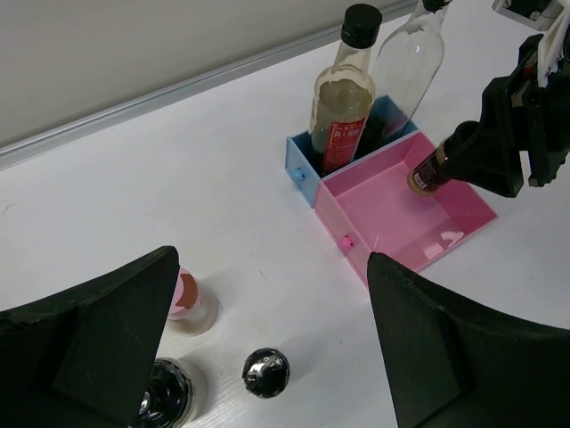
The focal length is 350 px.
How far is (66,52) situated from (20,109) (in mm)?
114

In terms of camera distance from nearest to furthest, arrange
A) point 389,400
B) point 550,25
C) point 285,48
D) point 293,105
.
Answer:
1. point 550,25
2. point 389,400
3. point 293,105
4. point 285,48

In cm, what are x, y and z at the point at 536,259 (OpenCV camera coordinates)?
(34.4, 5.7, 47.4)

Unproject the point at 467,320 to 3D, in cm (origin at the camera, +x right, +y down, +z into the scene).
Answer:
(3.8, 2.2, 7.3)

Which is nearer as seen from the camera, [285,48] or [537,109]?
[537,109]

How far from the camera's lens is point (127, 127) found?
533 millimetres

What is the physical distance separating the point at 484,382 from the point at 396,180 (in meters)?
0.475

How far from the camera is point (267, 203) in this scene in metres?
0.488

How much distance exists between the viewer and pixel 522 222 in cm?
49.6

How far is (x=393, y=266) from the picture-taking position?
11.9 cm

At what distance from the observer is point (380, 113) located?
43.8 centimetres

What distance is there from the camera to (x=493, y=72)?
62.4 cm

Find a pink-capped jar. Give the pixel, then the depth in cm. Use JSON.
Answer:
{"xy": [183, 299], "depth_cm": 32.4}

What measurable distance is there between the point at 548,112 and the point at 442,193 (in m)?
0.238

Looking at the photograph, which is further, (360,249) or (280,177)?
(280,177)

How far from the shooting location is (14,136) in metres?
0.524

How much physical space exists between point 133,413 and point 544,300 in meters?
0.516

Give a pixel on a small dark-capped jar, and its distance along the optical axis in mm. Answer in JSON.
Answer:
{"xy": [265, 371], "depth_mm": 301}

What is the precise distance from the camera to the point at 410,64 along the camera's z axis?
0.359 meters

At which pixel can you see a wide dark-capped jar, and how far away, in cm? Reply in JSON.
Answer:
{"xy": [165, 403], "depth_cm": 28.2}
